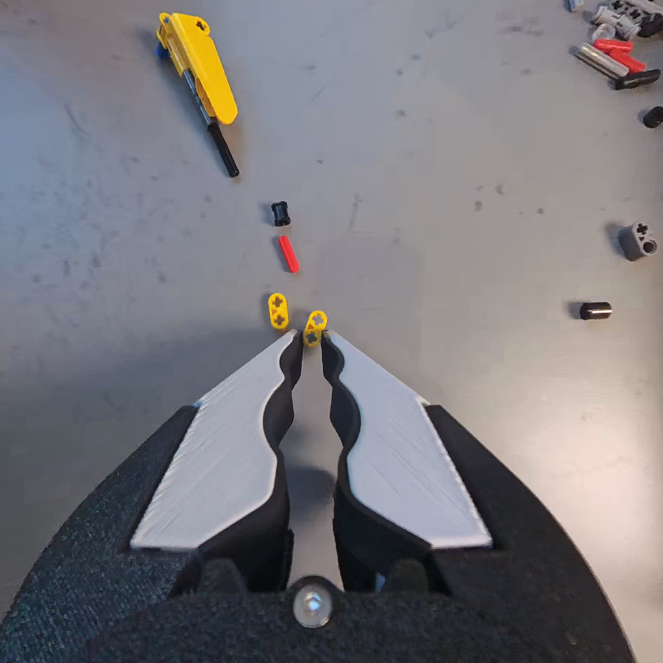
Prompt: Find the distance between the black bush at pixel (x=280, y=213) and the camera.
A) 34.0 cm
B) 71.5 cm
C) 16.2 cm
D) 150.1 cm
Response: C) 16.2 cm

Prompt: What's the camera depth reading for the short red pin at pixel (x=288, y=254)?
A) 9.5 cm
B) 5.7 cm
C) 16.0 cm
Response: C) 16.0 cm

Prompt: Is the grey connector at pixel (x=637, y=241) more than 24 cm from where the picture was taken?
A) Yes
B) No
Response: B) No

